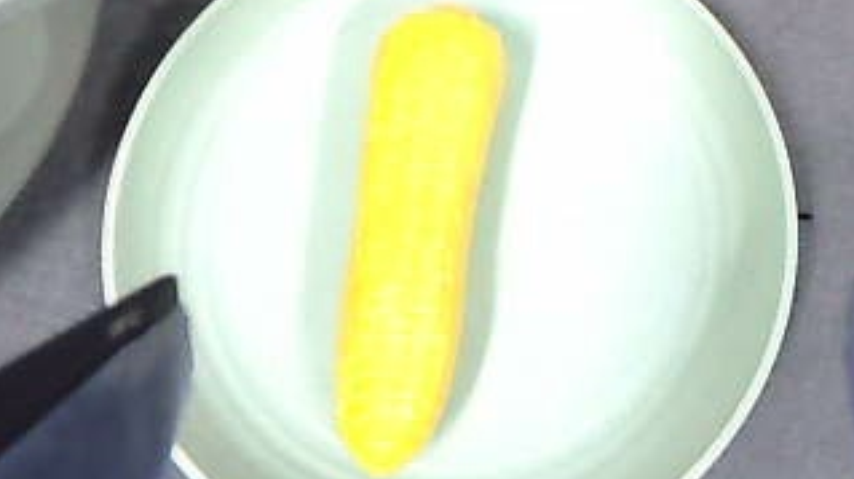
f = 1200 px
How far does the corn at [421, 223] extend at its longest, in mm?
Around 135 mm

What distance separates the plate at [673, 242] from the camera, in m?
Around 0.373 m

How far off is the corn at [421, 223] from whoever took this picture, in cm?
Around 33.9 cm

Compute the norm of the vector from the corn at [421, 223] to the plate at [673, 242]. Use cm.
Around 8.3 cm

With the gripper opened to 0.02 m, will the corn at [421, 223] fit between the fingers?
No

